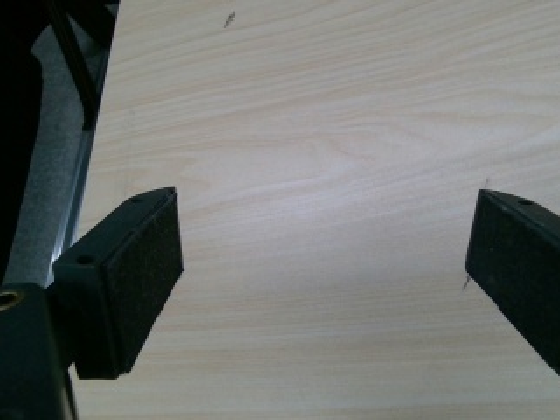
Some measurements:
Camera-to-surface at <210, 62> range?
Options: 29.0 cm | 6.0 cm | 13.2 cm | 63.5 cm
29.0 cm
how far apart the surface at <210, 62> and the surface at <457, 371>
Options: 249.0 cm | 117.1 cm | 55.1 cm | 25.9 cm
25.9 cm
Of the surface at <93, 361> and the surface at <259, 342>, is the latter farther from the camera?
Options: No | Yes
Yes
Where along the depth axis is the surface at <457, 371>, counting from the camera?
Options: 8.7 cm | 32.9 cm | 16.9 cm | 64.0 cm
16.9 cm
